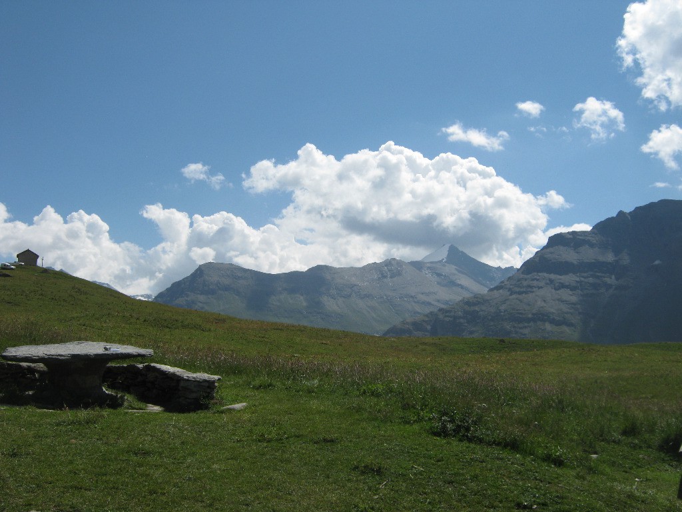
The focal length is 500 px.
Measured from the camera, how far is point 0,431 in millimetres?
12758

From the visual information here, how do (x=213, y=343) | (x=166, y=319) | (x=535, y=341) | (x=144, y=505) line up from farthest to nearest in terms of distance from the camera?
1. (x=535, y=341)
2. (x=166, y=319)
3. (x=213, y=343)
4. (x=144, y=505)

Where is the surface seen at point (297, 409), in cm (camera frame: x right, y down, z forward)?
(-154, 543, 1752)

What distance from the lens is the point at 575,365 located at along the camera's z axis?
1729 inches

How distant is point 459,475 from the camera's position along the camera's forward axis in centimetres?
1172

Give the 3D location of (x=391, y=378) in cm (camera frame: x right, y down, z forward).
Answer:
(244, 585, 2372)

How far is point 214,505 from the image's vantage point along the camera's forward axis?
380 inches

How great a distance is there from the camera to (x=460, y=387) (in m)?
21.2

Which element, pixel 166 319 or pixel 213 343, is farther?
pixel 166 319

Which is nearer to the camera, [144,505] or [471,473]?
[144,505]

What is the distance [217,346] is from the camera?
131 ft

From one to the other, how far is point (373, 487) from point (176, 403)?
10.3 metres

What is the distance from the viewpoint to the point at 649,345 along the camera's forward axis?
64750 mm

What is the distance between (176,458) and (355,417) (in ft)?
21.5

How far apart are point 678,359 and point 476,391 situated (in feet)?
127

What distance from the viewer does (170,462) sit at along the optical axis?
11.6 m

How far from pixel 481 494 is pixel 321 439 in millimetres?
4841

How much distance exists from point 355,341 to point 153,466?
163 feet

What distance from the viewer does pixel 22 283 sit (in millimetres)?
63594

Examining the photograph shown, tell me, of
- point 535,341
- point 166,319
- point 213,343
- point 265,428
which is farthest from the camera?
point 535,341

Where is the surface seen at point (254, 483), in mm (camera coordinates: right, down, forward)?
(-1883, 4951, 10820)

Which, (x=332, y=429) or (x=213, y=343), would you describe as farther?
(x=213, y=343)

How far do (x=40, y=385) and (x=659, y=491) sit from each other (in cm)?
1983
